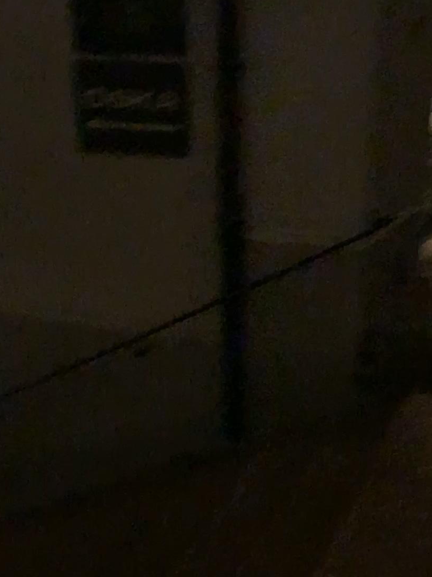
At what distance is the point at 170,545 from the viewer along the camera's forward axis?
3.33 meters

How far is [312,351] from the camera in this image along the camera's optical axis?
3.87 m

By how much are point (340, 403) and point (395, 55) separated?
157cm

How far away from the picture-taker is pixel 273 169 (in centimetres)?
370

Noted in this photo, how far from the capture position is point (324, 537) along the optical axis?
2.74 metres

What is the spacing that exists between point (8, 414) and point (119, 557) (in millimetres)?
1549

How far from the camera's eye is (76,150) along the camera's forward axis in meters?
4.05

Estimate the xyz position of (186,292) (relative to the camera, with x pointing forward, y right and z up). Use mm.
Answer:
(4074, -143, -20)

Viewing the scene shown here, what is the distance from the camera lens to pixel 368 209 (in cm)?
375

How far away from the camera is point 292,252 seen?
3.79m

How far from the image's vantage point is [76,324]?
4.39 meters

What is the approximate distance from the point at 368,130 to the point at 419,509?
1712mm

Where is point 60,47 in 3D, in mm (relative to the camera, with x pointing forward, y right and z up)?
(3901, -706, 1091)

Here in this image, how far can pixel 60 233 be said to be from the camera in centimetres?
423

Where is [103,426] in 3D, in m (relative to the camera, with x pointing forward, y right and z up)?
(4.54, -0.61, -0.75)
